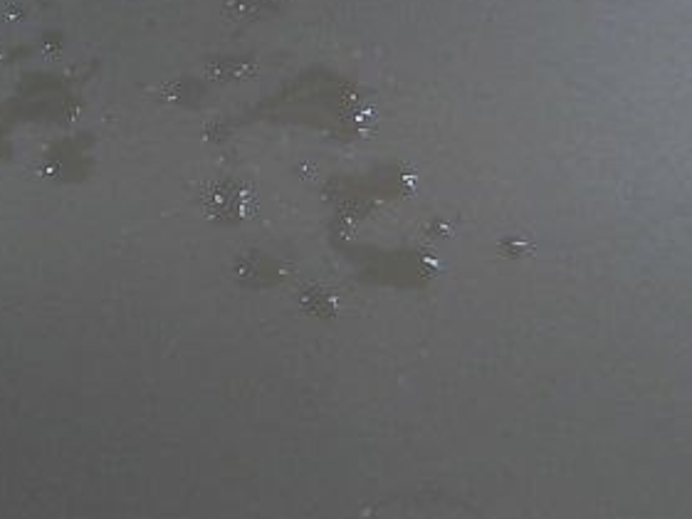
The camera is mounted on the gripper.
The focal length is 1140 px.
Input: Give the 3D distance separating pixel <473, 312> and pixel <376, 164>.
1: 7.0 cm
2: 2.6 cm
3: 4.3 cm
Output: 1
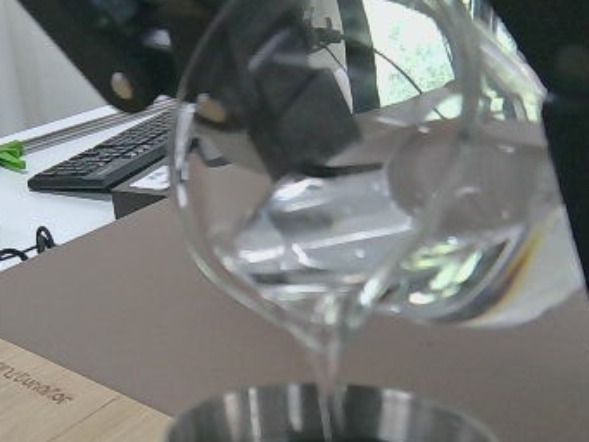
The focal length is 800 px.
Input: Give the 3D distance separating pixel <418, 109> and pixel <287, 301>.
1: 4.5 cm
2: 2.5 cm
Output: 1
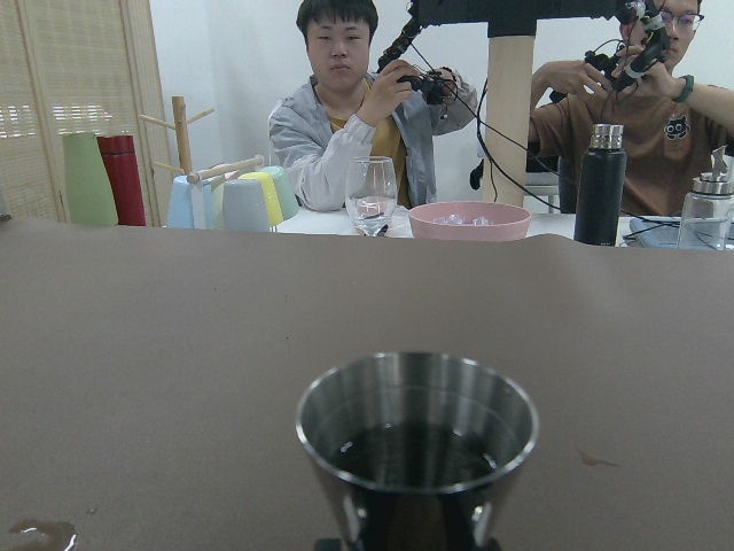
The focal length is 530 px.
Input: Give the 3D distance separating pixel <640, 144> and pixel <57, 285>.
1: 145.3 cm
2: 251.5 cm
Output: 1
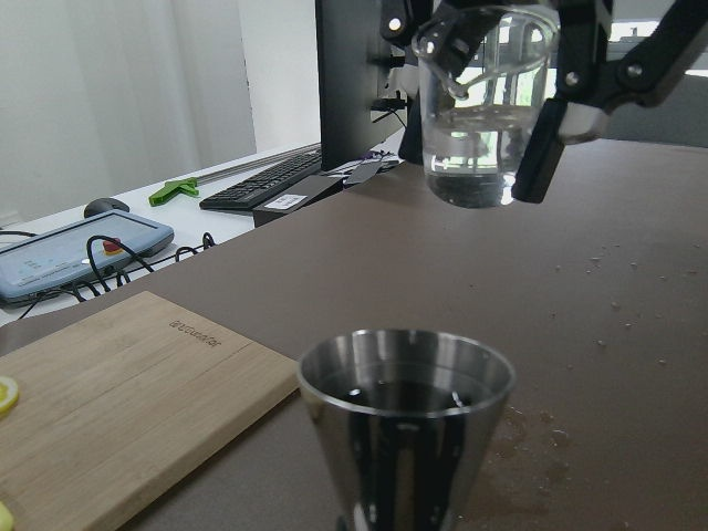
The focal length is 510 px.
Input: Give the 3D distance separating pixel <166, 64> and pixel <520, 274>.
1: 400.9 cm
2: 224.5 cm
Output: 2
